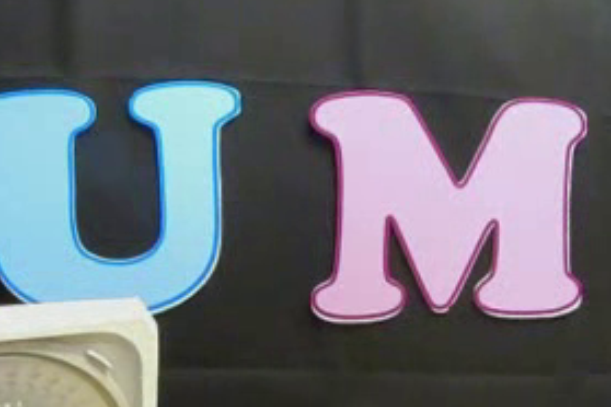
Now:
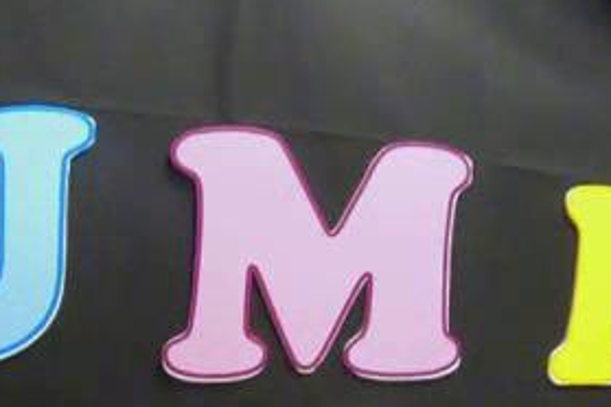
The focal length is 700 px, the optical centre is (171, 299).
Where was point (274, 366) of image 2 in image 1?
[412, 307]
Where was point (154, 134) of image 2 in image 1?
[294, 101]
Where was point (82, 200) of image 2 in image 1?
[233, 164]
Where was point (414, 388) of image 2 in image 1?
[541, 325]
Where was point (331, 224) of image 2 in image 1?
[459, 177]
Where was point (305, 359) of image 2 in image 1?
[440, 300]
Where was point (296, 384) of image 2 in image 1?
[432, 322]
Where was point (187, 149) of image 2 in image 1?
[325, 114]
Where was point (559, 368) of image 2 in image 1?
out of view
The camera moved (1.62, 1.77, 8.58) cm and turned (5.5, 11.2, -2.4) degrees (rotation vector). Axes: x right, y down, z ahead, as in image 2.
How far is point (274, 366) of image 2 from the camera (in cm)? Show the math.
In image 1: (412, 307)
Lens distortion: too large to triangulate
Estimated depth: about 74.2 cm
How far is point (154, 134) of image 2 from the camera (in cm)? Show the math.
In image 1: (294, 101)
Lens distortion: too large to triangulate
Estimated depth: about 71.7 cm
